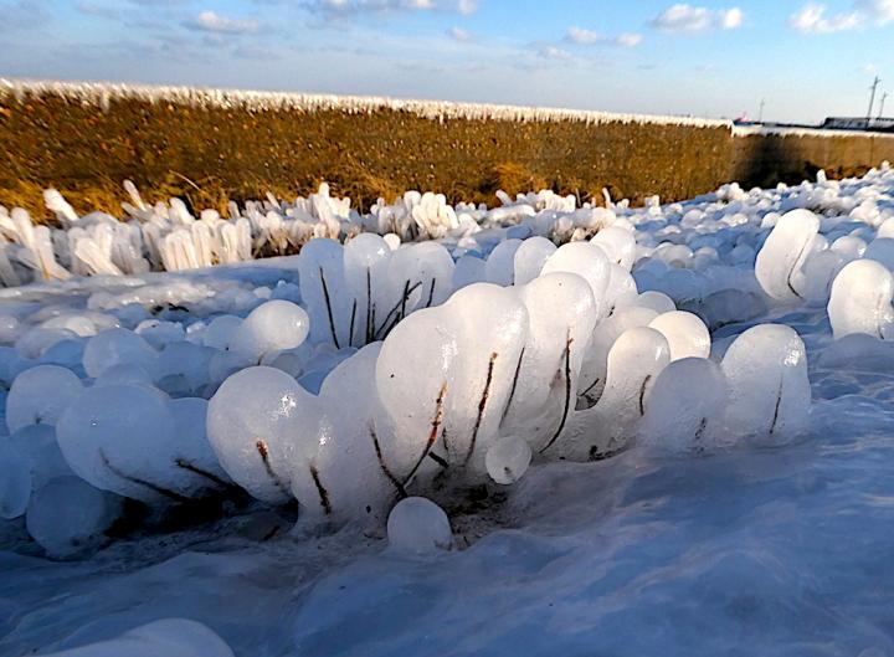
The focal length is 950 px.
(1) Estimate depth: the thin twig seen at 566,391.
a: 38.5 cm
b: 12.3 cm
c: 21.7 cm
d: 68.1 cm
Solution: d: 68.1 cm
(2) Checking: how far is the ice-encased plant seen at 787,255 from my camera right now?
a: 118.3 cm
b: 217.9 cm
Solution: a: 118.3 cm
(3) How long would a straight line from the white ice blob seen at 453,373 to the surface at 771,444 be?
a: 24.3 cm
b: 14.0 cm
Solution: a: 24.3 cm
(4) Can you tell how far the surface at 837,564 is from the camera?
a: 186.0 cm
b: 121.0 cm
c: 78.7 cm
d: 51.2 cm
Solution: d: 51.2 cm
